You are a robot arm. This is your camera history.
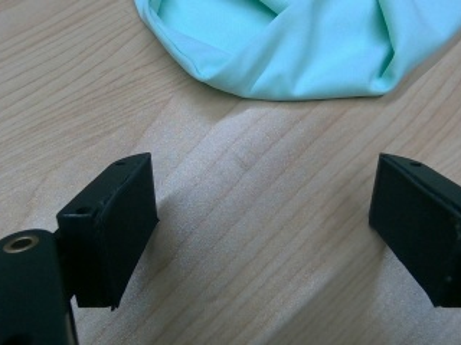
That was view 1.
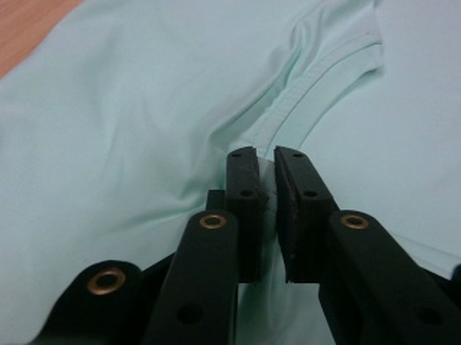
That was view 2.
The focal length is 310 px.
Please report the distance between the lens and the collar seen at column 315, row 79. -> approximately 4.6 inches
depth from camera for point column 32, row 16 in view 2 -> approximately 6.6 inches
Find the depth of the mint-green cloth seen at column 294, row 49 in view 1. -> approximately 4.8 inches
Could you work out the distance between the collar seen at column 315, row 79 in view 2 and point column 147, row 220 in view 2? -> approximately 3.1 inches
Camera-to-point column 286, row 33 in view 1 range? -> approximately 4.7 inches
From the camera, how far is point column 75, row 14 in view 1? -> approximately 6.0 inches
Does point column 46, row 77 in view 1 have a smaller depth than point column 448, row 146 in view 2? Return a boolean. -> false
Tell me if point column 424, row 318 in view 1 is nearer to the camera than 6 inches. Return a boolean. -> true
